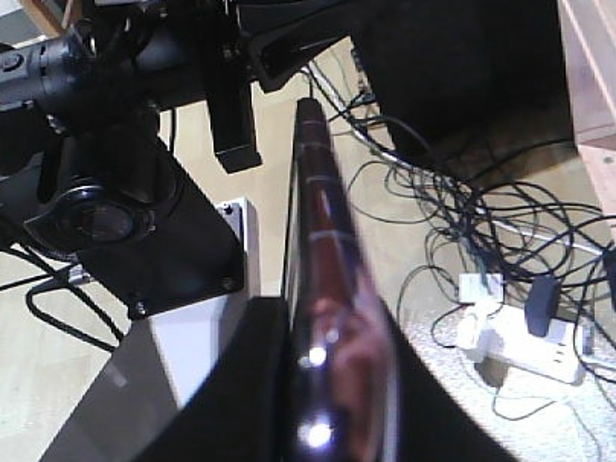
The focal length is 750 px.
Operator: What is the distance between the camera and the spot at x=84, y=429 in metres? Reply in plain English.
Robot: The spot at x=84, y=429 has a depth from the camera of 0.634 m.
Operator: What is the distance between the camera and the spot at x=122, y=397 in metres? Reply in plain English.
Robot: The spot at x=122, y=397 has a depth from the camera of 0.612 m.
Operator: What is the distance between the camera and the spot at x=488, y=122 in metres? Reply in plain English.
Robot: The spot at x=488, y=122 has a depth from the camera of 1.519 m.
